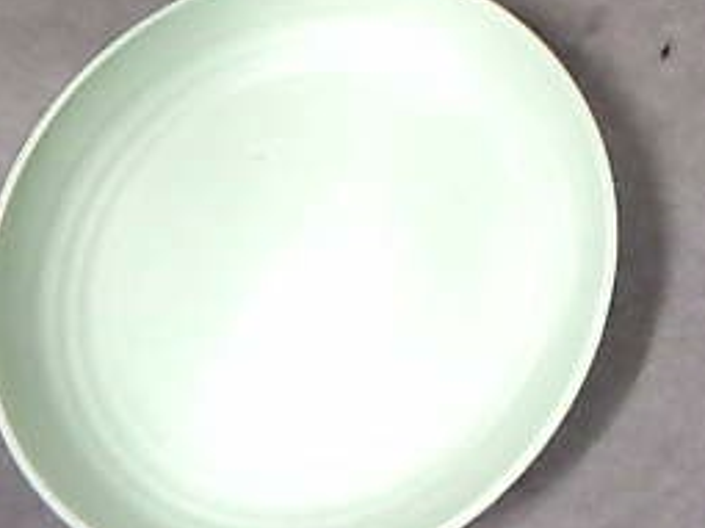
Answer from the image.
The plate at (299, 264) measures 197 millimeters across.
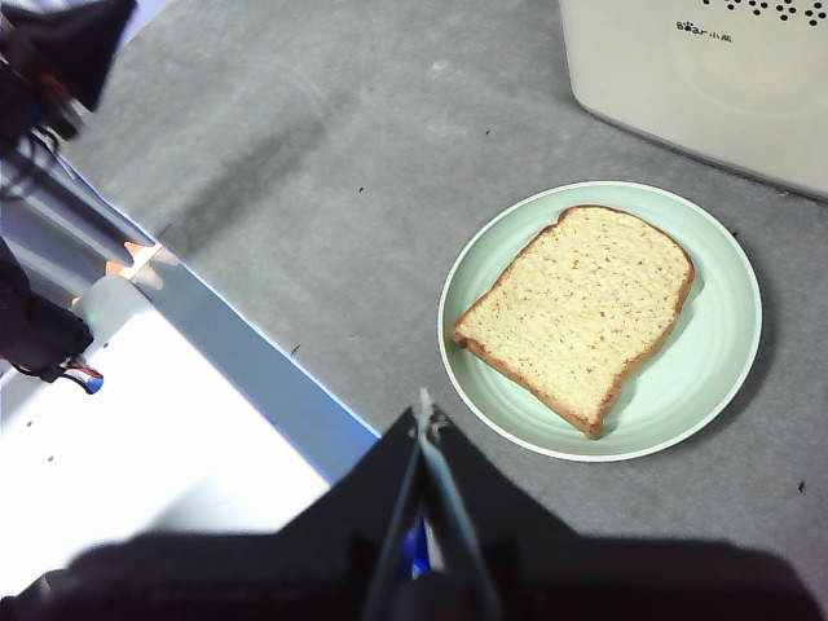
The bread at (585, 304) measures 110 millimeters across.
